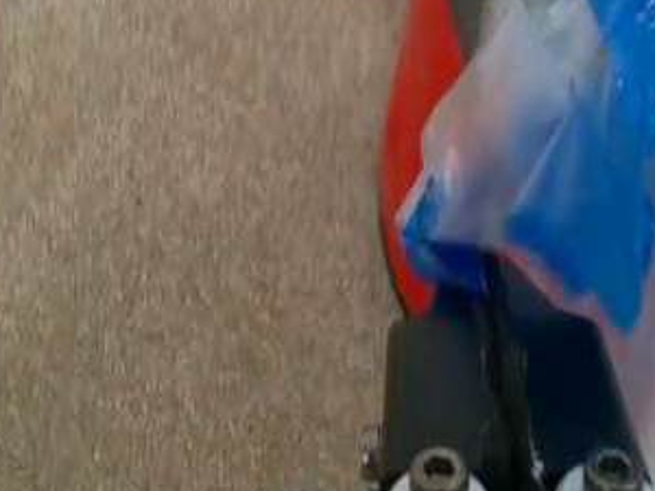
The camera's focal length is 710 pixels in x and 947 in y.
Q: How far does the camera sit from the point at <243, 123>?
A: 37 centimeters
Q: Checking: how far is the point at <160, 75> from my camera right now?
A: 38 centimeters
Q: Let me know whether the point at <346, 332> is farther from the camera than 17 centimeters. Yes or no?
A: yes
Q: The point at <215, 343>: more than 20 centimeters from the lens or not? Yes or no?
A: yes
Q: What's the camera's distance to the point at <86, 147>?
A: 36 centimeters
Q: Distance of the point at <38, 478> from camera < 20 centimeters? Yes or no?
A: no
